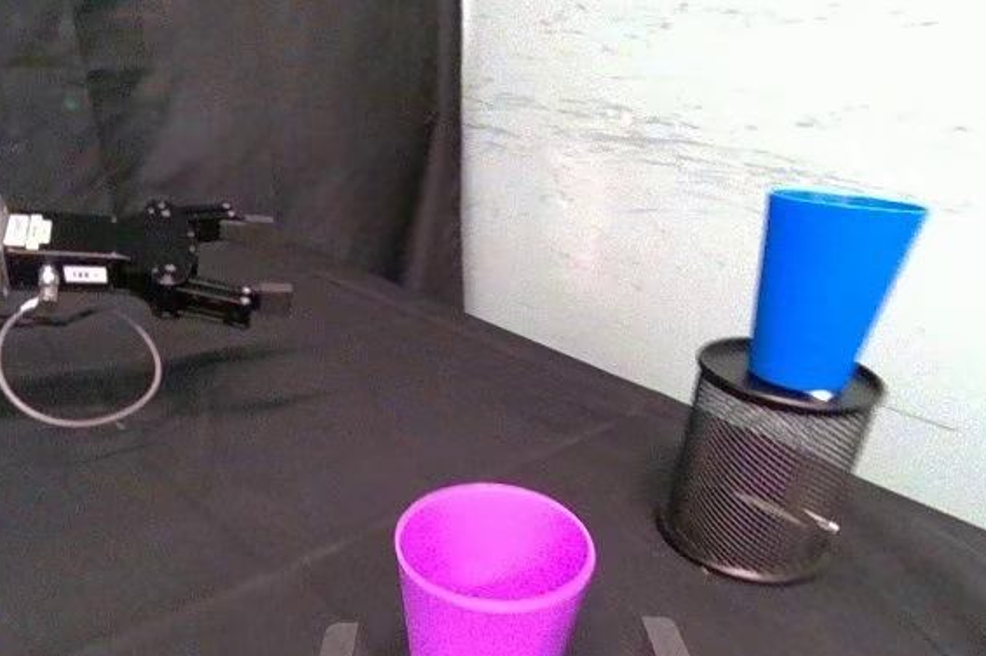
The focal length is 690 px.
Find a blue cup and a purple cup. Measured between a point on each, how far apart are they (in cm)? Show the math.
Blue cup: at (828, 293), depth ≈ 28.6 cm
Purple cup: at (492, 629), depth ≈ 19.0 cm
Offset in the image plane ≈ 18.4 cm
Depth offset = 28.6 − 19.0 = 9.6 cm
Total distance = √(offset in the image plane² + depth offset²) = √(18.4² + 9.6²) = 20.8 cm
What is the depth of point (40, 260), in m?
0.365
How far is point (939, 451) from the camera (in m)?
0.635
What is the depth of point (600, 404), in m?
0.514
